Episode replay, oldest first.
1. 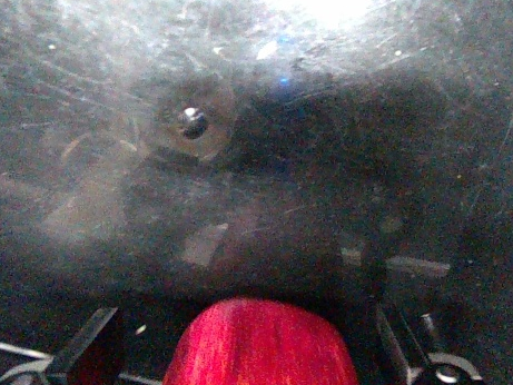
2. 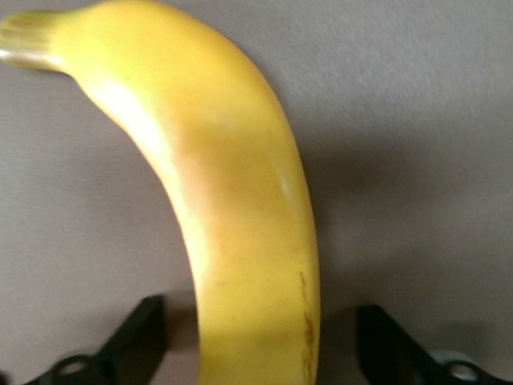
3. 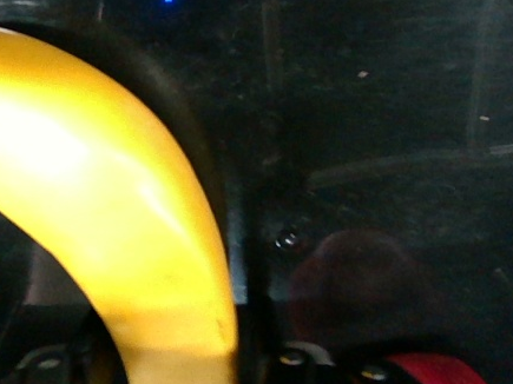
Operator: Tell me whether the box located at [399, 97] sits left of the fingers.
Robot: No.
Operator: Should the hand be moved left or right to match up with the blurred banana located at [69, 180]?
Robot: Left.
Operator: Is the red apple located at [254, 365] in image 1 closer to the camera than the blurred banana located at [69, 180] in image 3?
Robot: No.
